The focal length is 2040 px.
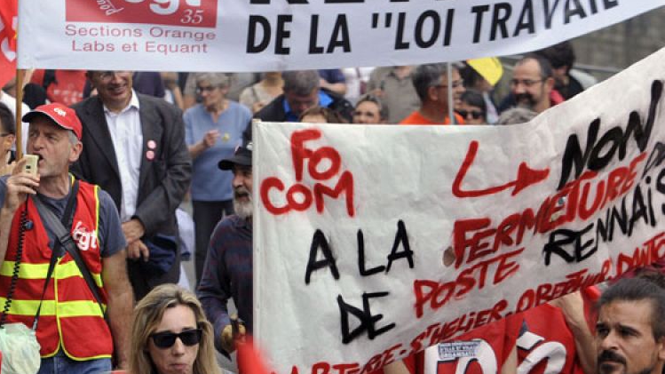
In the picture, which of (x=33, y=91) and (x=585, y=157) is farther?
(x=33, y=91)

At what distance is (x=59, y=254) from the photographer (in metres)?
6.87

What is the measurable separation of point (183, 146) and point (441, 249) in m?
3.83

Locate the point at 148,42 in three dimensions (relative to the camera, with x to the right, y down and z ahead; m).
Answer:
(-0.58, -0.46, 6.40)

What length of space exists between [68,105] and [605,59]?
896cm

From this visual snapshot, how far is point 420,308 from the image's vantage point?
5.17 metres

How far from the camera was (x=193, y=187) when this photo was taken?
11645 mm

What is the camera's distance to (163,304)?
5371mm

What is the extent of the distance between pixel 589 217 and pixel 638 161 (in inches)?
7.8

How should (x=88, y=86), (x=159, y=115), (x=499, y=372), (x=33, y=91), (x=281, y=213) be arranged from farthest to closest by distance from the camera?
(x=88, y=86)
(x=33, y=91)
(x=159, y=115)
(x=499, y=372)
(x=281, y=213)

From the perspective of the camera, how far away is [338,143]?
5.02 meters

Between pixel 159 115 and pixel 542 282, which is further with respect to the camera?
pixel 159 115

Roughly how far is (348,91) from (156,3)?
7.93 meters

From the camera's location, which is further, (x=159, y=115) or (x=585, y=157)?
(x=159, y=115)

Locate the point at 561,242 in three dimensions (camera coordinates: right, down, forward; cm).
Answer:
(60, 14, 540)

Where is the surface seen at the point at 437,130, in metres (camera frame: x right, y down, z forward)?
(0.26, -0.14, 5.10)

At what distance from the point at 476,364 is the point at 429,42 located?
3.68ft

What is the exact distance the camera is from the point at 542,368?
6265 mm

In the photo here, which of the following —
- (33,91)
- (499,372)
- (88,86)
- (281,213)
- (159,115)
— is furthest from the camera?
(88,86)

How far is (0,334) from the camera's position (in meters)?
6.65

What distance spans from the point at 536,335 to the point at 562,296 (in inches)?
29.5

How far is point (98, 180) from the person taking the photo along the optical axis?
8.72 metres

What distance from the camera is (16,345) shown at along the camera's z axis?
662cm
